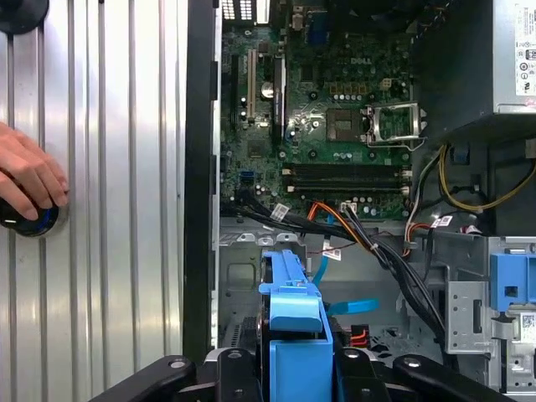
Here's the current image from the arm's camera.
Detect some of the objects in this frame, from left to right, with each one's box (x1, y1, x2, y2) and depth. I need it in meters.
1. green motherboard: [220, 27, 412, 219], 0.420 m
2. black cable bundle: [223, 190, 457, 370], 0.323 m
3. grey power supply: [413, 0, 536, 142], 0.304 m

